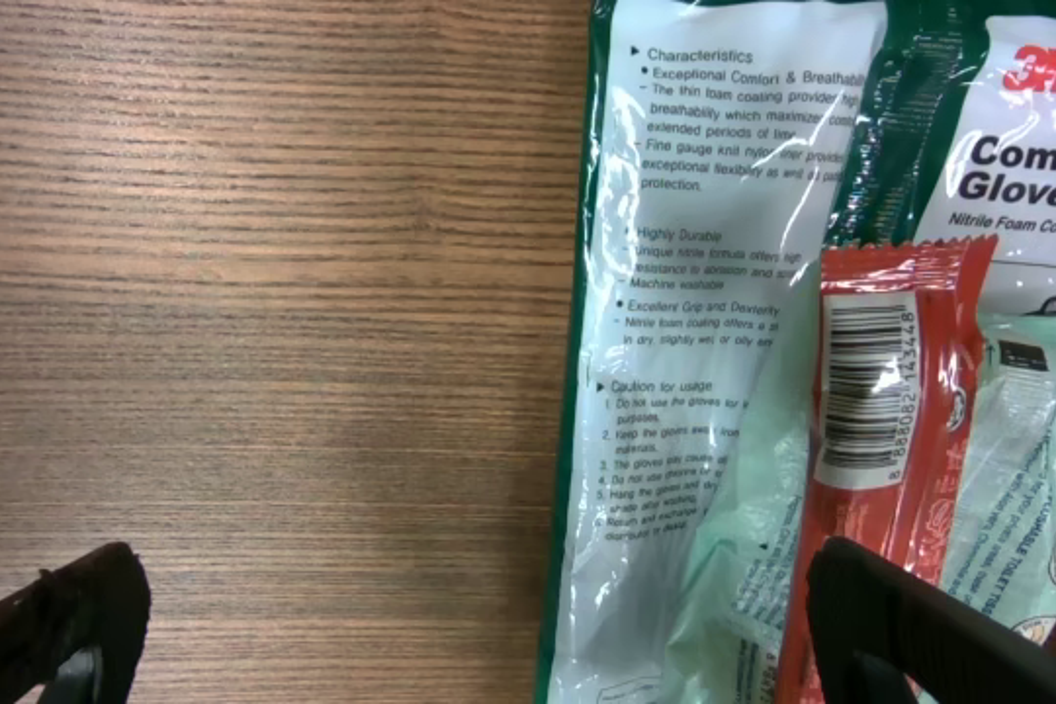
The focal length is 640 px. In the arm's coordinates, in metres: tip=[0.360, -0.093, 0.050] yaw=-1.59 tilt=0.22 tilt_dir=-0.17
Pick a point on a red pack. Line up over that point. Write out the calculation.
Red pack: at (900, 335)
Spot straight below the gripper: (468, 434)
Offset right in the picture ≈ 0.066 m
Offset up in the picture ≈ 0.035 m
Picture right, in the arm's axes = (cos(yaw), sin(yaw)) = (cos(-1.59), sin(-1.59)) = (-0.019, -1.000)
Picture up, in the arm's axes = (-sin(yaw), cos(yaw)) = (1.000, -0.019)
Move = offset right · picture right + offset up · picture up = 0.066 · (-0.019, -1.000) + 0.035 · (1.000, -0.019) = (0.034, -0.067) m
Target = tip + move = (0.360, -0.093) + (0.034, -0.067) = (0.394, -0.160) m
Distance to move = √(0.034² + (-0.067)²) = 0.075 m
Already lined up (within 0.02 m)? 0.075 ≥ 0.02, so no
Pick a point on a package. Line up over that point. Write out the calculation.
Package: at (722, 100)
Spot straight below the gripper: (468, 434)
Offset right in the picture ≈ 0.049 m
Offset up in the picture ≈ 0.075 m
Picture right, in the arm's axes = (cos(yaw), sin(yaw)) = (cos(-1.59), sin(-1.59)) = (-0.019, -1.000)
Picture up, in the arm's axes = (-sin(yaw), cos(yaw)) = (1.000, -0.019)
Move = offset right · picture right + offset up · picture up = 0.049 · (-0.019, -1.000) + 0.075 · (1.000, -0.019) = (0.074, -0.050) m
Target = tip + move = (0.360, -0.093) + (0.074, -0.050) = (0.434, -0.143) m
Distance to move = √(0.074² + (-0.050)²) = 0.089 m
Already lined up (within 0.02 m)? 0.089 ≥ 0.02, so no
